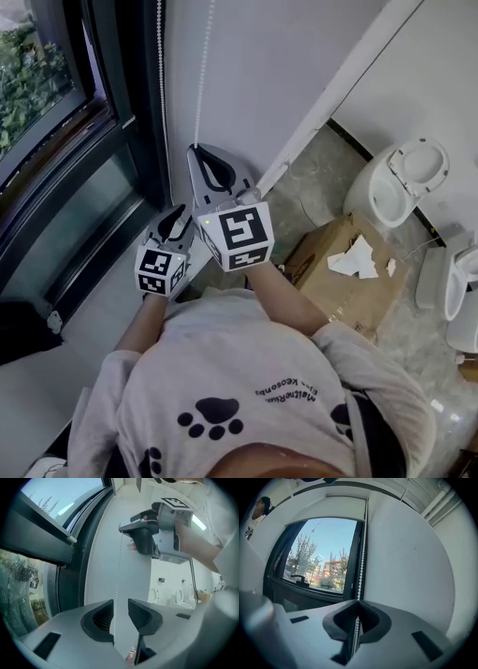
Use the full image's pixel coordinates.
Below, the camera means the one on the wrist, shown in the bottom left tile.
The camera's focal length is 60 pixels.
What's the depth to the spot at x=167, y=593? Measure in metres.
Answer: 1.464 m
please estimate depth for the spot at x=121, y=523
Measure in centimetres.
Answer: 12.7 cm
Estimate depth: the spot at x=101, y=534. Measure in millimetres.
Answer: 201 mm
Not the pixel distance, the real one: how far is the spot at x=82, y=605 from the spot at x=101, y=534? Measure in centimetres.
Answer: 29.2 cm
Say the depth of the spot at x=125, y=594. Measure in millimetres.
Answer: 174 mm
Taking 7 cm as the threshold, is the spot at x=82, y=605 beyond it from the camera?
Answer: yep
